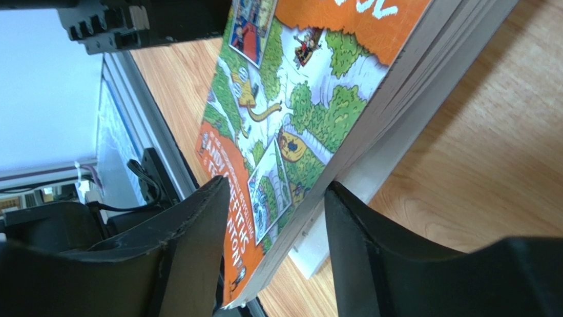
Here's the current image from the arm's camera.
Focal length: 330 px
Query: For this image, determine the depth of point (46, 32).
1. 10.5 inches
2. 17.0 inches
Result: 2.
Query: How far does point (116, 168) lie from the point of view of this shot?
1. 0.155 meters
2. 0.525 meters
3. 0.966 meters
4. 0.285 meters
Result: 2.
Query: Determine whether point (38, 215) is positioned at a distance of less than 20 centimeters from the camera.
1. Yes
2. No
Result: 2.
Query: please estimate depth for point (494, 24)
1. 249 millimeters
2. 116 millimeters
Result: 2.
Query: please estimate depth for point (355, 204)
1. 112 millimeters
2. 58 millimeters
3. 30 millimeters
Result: 1.
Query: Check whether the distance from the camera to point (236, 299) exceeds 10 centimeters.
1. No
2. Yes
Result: 2.
